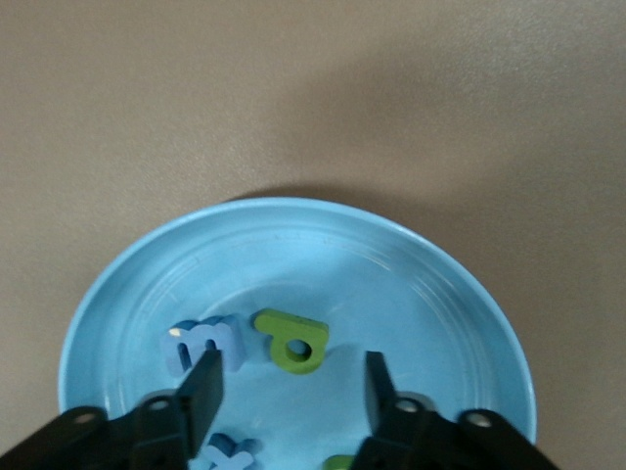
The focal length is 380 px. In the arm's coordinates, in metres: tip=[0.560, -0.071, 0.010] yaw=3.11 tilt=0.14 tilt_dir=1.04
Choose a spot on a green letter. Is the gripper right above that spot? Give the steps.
Green letter: at (291, 340)
Spot straight below the gripper: (293, 378)
Error right in the image: about -0.001 m
Error up in the image: about 0.016 m
Image right, in the arm's axes = (cos(yaw), sin(yaw)) = (cos(3.11), sin(3.11)) = (-1.000, 0.032)
Image up, in the arm's axes = (-sin(yaw), cos(yaw)) = (-0.032, -1.000)
Move = error right * image right + error up * image up = -0.001 * (-1.000, 0.032) + 0.016 * (-0.032, -1.000) = (0.000, -0.016) m
Target = tip + move = (0.560, -0.071) + (0.000, -0.016) = (0.560, -0.087) m
Length of the move = sqrt(0.000^2 + (-0.016)^2) = 0.016 m
Lined up (within 0.02 m)? 0.016 < 0.02, so yes
